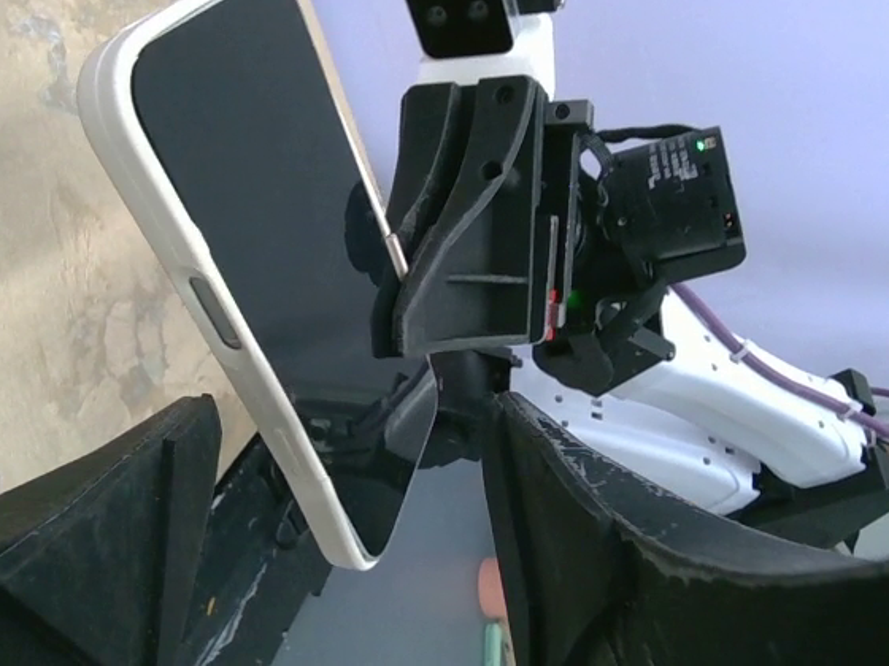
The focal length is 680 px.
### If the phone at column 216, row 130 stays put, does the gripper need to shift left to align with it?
yes

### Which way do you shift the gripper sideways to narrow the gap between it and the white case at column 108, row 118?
left

